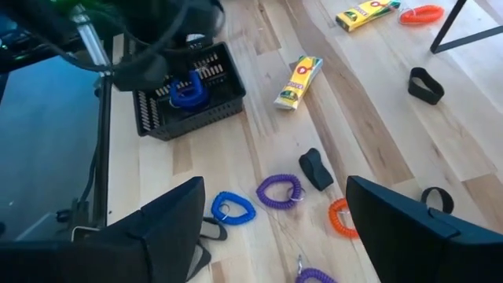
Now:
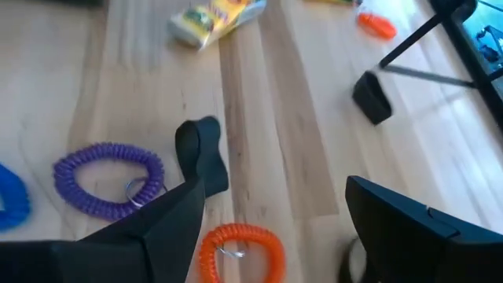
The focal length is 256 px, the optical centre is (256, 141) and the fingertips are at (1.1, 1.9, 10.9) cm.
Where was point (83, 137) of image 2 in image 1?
[260, 176]
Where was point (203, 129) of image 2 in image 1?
[310, 157]
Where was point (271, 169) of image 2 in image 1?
[357, 163]
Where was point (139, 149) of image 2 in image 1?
[285, 174]
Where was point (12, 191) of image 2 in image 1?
[246, 205]
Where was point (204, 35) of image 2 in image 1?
[294, 102]
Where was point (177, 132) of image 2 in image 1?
[299, 161]
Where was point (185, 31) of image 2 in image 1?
[283, 105]
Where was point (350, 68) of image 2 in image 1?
[402, 67]
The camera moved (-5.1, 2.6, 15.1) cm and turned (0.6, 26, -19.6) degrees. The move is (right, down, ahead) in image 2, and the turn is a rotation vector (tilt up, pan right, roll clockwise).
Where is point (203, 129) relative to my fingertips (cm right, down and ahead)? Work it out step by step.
Same point in image 1: (310, 157)
Lens distortion: small
Without the rotation = (310, 157) rotated by (-0.6, -26, 19.6) degrees = (185, 157)
Parallax in y = 157 - 129 = 28 px
Pixels from centre = 157 - 141 = 16 px
Depth = (focal length * move down - pixels from centre * move ahead) / parallax = (256 * 2.6 - 16 * 15.1) / 28 = (665.6 - 241.6) / 28 = 424 / 28 = 15.1 cm
Right of the camera = (x - centre x) * depth / focal length = (203 - 256) * 15.1 / 256 = -3.1 cm
Down from the camera = (y - centre y) * depth / focal length = (129 - 141) * 15.1 / 256 = -0.7 cm
From the fingertips = (right, down, depth) - fingertips = (-3.1, -0.7, 15.1) - (1.1, 1.9, 10.9) = (-4.2, -2.6, 4.2) cm
Would closing now pinch that exact spot? no
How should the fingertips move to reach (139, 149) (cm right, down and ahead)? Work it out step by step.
Same point in image 1: (285, 174)
Lens distortion: small
Without the rotation = (285, 174) rotated by (-0.6, -26, 19.6) degrees = (153, 166)
Parallax in y = 166 - 149 = 17 px
Pixels from centre = 166 - 141 = 25 px
Depth = (focal length * move down - pixels from centre * move ahead) / parallax = (256 * 2.6 - 25 * 15.1) / 17 = (665.6 - 377.5) / 17 = 288.1 / 17 = 16.9 cm
Right of the camera = (x - centre x) * depth / focal length = (139 - 256) * 16.9 / 256 = -7.7 cm
Down from the camera = (y - centre y) * depth / focal length = (149 - 141) * 16.9 / 256 = 0.5 cm
From the fingertips = (right, down, depth) - fingertips = (-7.7, 0.5, 16.9) - (1.1, 1.9, 10.9) = (-8.8, -1.4, 6.0) cm
Would closing now pinch that exact spot? no
